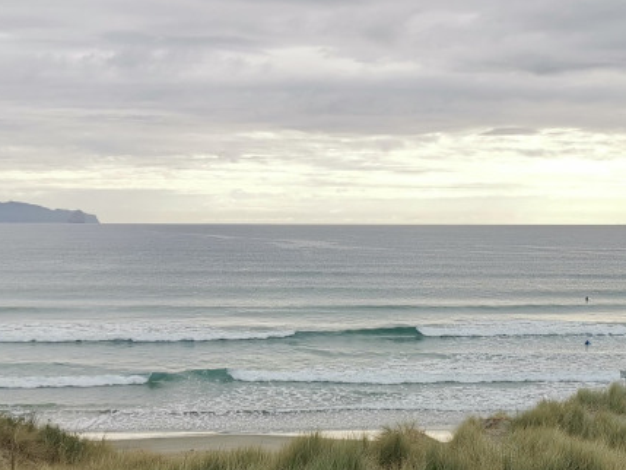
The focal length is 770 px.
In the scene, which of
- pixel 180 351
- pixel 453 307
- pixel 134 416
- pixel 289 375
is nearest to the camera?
pixel 134 416

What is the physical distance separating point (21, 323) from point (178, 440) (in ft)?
74.2

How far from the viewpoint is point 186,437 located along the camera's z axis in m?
18.7

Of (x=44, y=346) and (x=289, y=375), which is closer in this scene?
(x=289, y=375)

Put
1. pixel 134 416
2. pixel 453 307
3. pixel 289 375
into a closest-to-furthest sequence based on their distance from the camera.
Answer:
pixel 134 416 → pixel 289 375 → pixel 453 307

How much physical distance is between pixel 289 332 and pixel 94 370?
1008cm

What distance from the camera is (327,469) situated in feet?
25.9

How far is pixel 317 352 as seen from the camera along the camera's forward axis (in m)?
30.9

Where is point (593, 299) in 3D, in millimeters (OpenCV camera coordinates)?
(18125, 4305, 48496)

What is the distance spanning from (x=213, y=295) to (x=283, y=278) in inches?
483

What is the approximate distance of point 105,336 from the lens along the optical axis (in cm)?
3438

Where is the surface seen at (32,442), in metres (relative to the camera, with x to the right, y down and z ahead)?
(-4.52, 3.43, 12.76)

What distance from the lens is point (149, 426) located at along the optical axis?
20.4m

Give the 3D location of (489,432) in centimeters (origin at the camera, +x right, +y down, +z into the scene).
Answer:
(355, 400, 1502)

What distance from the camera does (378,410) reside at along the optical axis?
844 inches

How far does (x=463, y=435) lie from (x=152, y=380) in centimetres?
1588

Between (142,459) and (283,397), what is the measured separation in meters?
11.6

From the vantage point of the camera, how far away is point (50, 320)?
128ft

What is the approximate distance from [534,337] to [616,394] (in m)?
17.3

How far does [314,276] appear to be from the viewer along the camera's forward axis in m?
63.3

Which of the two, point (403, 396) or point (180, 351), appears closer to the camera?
point (403, 396)

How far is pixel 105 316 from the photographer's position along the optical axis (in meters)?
40.8

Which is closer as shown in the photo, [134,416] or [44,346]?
[134,416]
